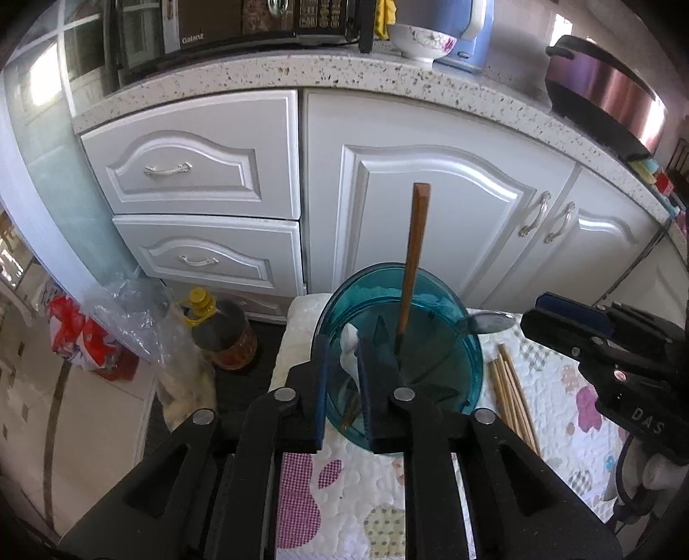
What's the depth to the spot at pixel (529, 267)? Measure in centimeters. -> Approximately 48.0 cm.
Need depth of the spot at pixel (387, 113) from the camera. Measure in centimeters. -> Approximately 28.7 cm.
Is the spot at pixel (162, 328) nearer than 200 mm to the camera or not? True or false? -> False
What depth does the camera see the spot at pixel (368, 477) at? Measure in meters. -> Roughly 0.208 m.
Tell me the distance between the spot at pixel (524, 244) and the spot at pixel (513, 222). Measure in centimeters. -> It's about 7.1 cm.
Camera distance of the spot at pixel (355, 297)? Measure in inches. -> I'd say 7.1 in.
